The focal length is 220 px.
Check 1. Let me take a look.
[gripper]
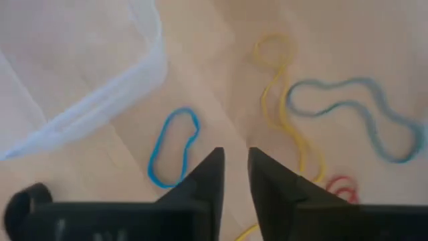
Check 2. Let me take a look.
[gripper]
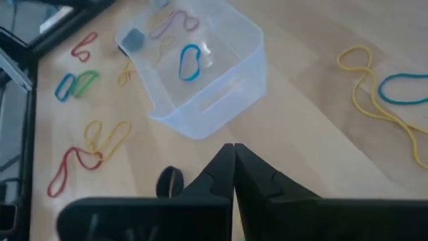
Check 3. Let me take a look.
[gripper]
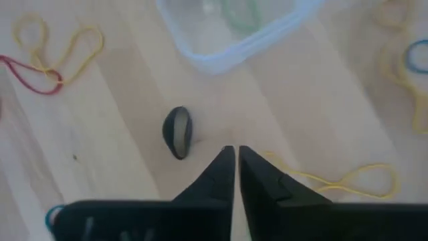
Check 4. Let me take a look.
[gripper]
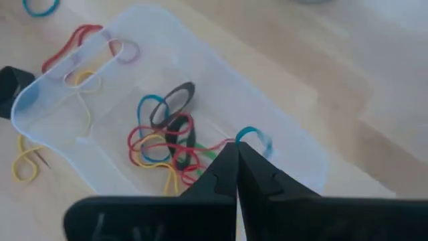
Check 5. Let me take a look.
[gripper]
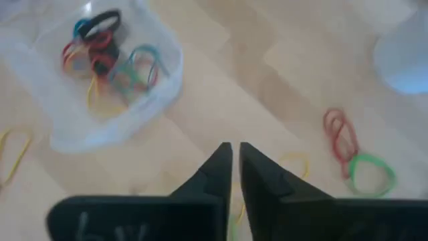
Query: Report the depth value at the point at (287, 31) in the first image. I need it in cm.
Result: The camera is 19.4 cm from the point at (287, 31) in the first image.
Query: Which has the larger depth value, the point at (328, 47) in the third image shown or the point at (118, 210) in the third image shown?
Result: Probably the point at (328, 47) in the third image shown.
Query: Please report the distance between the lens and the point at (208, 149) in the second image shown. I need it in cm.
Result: Somewhere near 26.1 cm.
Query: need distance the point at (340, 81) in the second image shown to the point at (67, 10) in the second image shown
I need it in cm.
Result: It comes to 65.6 cm.
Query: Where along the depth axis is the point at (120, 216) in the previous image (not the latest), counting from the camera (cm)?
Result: The point at (120, 216) in the previous image (not the latest) sits about 3.4 cm away.
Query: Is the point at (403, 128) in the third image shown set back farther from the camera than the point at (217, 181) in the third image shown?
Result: yes
